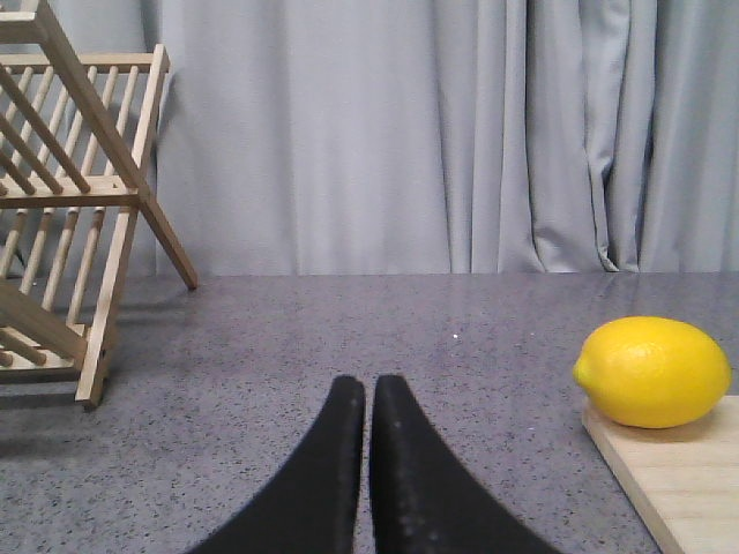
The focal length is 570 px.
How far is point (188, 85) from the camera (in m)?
0.661
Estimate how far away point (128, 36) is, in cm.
65.7
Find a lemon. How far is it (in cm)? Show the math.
Location: (652, 372)
Opposite edges: (651, 316), (651, 427)
Apparent size = 427 - 316 = 111 px
True size ~ 6.4 cm
Distance = focal length * true size / apparent size = 570 * 6.4 / 111 = 32.9 cm
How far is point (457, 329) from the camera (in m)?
0.547
